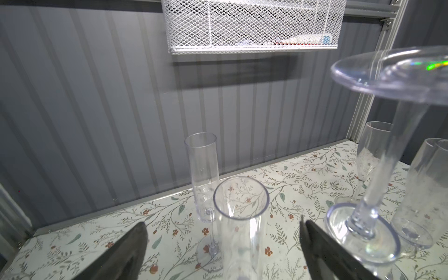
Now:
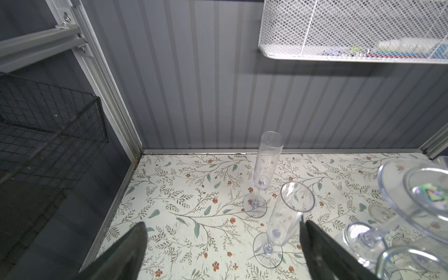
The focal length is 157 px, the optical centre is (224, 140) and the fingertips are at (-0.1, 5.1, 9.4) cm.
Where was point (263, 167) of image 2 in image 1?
[207, 188]
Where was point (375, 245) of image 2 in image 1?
[374, 230]
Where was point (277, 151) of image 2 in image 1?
[211, 153]
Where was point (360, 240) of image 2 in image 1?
[352, 231]
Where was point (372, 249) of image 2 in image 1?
[374, 239]
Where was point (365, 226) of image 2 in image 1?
[349, 206]
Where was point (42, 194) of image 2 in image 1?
out of view
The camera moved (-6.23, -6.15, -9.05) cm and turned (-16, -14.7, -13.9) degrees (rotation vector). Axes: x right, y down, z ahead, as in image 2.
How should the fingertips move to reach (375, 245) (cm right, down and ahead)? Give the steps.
In image 1: (374, 230)
Lens distortion: small
Without the rotation = (374, 230) rotated by (16, 14.7, 13.9) degrees = (410, 237)
Parallax in x = 410 - 375 = 35 px
Pixels from centre = 410 - 224 = 186 px
Depth = (focal length × move right - pixels from centre × move ahead) / parallax = (157 × (-6.23) - 186 × (-9.05)) / 35 = (-978.11 - (-1683.3)) / 35 = 705.19 / 35 = 20.1 cm
Right of the camera ≈ 19.4 cm
Down from the camera ≈ 12.6 cm
From the fingertips = (right, down, depth) - fingertips = (19.4, 12.6, 20.1) - (-0.1, 5.1, 9.4) = (19.5, 7.5, 10.7) cm
Between the fingers? no
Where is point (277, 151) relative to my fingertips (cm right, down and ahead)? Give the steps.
In image 1: (211, 153)
Lens distortion: small
Without the rotation = (211, 153) rotated by (16, 14.7, 13.9) degrees = (254, 110)
Parallax in y = 110 - 151 = -41 px
Pixels from centre = 110 - 140 = -30 px
Depth = (focal length × move down - pixels from centre × move ahead) / parallax = (157 × (-6.15) - (-30) × (-9.05)) / (-41) = (-965.55 - 271.5) / (-41) = -1237.05 / (-41) = 30.2 cm
Right of the camera ≈ 10.3 cm
Down from the camera ≈ 2.0 cm
From the fingertips = (right, down, depth) - fingertips = (10.3, 2.0, 30.2) - (-0.1, 5.1, 9.4) = (10.4, -3.1, 20.8) cm
Between the fingers? no
